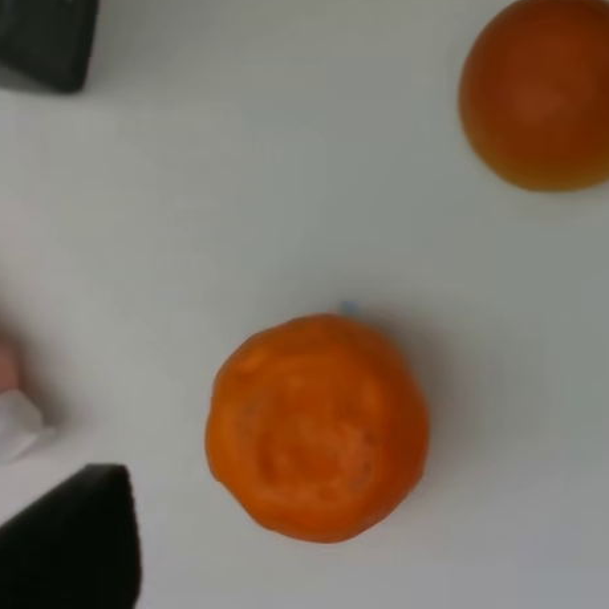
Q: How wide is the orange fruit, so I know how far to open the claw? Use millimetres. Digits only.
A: 71
